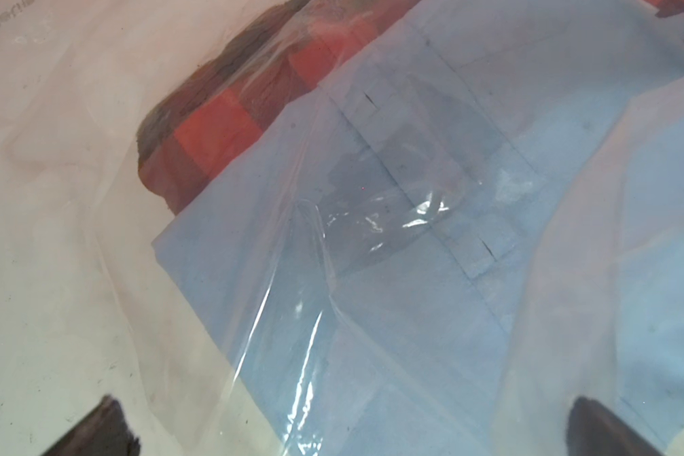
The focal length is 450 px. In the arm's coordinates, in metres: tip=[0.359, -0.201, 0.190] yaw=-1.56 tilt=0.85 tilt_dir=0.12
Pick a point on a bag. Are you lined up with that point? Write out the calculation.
Bag: pixel (394, 221)
Where the gripper would land, going straight down: (380, 390)
Offset right in the image ≈ 0.012 m
Offset up in the image ≈ 0.071 m
Image right, in the arm's axes = (cos(yaw), sin(yaw)) = (cos(-1.56), sin(-1.56)) = (0.011, -1.000)
Image up, in the arm's axes = (-sin(yaw), cos(yaw)) = (1.000, 0.011)
Move = offset right × image right + offset up × image up = 0.012 × (0.011, -1.000) + 0.071 × (1.000, 0.011) = (0.071, -0.011) m
Goal = tip + move = (0.359, -0.201) + (0.071, -0.011) = (0.430, -0.212) m
Length of the move = √(0.071² + (-0.011)²) = 0.072 m
Lined up (within 0.02 m)? 0.072 ≥ 0.02, so no
